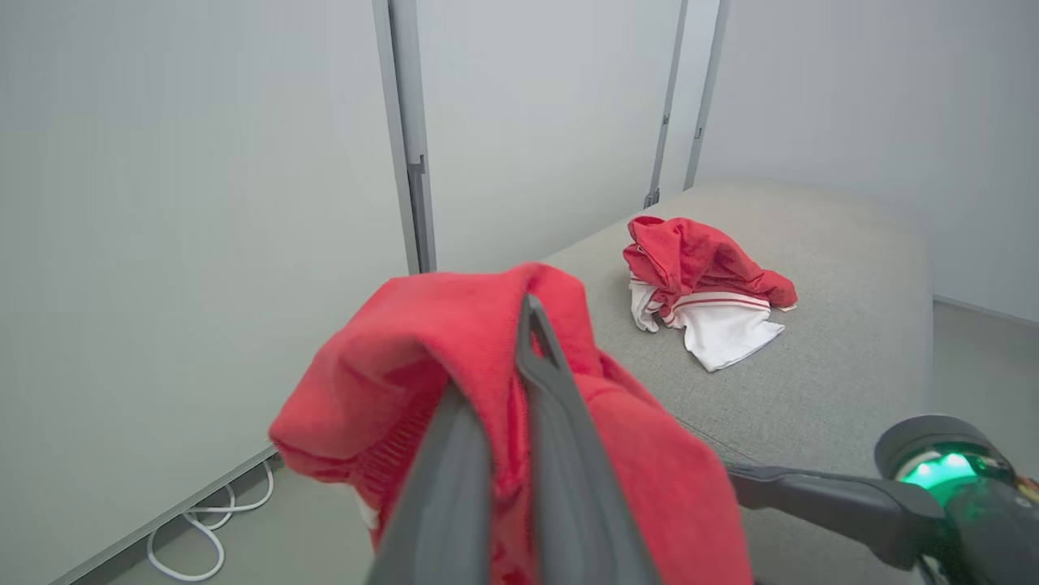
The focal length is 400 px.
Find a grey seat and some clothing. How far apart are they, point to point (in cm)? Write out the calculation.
Grey seat: pixel (799, 407), depth ≈ 38.2 cm
Clothing: pixel (701, 283), depth ≈ 49.6 cm
Gap across the image ≈ 13.0 cm
Depth gap = 49.6 - 38.2 = 11.4 cm
Total distance = sqrt(gap across the image^2 + depth gap^2) = sqrt(13.0^2 + 11.4^2) = 17.3 cm
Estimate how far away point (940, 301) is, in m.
1.084
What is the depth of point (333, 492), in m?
0.680
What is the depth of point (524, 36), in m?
0.806
